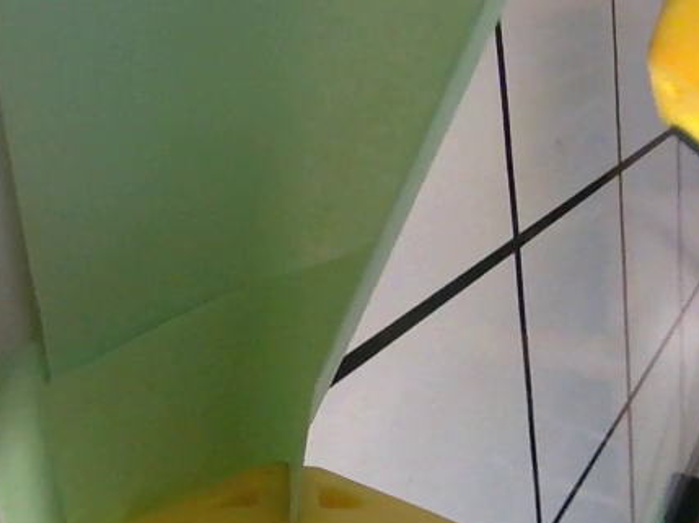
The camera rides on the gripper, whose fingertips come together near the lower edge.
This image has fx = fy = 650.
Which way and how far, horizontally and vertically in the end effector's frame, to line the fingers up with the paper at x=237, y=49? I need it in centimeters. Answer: 0.7 left / 5.8 up
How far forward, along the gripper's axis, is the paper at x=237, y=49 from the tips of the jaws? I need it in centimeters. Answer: 3.2
